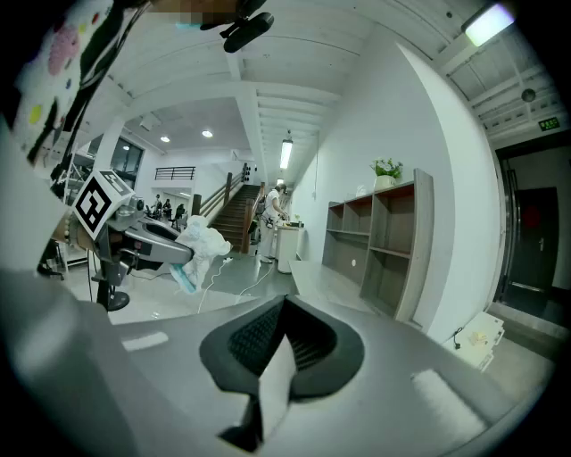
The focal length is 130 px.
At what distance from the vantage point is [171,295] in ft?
3.725

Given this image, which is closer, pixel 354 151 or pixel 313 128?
pixel 354 151

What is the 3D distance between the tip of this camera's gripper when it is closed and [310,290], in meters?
0.682

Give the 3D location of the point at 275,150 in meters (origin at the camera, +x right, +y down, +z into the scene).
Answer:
(-0.285, -2.013, 3.229)

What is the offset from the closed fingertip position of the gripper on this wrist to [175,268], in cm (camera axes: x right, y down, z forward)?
(-17.3, 1.3, 7.1)

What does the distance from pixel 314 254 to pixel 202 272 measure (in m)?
1.885

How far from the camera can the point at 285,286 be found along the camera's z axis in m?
1.687

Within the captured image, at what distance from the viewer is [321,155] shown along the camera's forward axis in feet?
6.713

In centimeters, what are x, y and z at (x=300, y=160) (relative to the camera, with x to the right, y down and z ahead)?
(39.3, -188.3, 352.7)

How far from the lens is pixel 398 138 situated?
1.814 ft

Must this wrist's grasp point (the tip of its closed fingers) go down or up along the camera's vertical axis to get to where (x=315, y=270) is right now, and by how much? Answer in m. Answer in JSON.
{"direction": "down", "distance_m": 0.311}

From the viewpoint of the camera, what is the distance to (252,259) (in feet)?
9.143

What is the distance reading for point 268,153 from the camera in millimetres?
3437

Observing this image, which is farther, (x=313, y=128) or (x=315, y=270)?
(x=313, y=128)

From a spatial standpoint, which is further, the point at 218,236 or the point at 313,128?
the point at 313,128

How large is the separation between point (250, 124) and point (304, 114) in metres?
0.988

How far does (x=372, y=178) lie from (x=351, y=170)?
35.6cm

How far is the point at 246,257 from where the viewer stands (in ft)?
9.380

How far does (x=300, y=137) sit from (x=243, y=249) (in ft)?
9.696

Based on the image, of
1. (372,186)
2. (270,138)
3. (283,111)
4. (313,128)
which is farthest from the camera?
(270,138)

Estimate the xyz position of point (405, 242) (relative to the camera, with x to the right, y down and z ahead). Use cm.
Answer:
(57.6, 7.2, 52.3)

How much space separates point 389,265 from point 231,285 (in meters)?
1.572

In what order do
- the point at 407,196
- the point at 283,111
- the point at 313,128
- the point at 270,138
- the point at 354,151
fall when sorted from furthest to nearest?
1. the point at 270,138
2. the point at 313,128
3. the point at 283,111
4. the point at 354,151
5. the point at 407,196

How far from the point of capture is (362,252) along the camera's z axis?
2.857ft

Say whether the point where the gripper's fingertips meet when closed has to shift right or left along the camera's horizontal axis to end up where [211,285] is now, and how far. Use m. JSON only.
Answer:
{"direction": "left", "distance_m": 0.862}

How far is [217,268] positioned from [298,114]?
2930 mm

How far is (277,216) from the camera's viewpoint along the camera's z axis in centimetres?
267.1
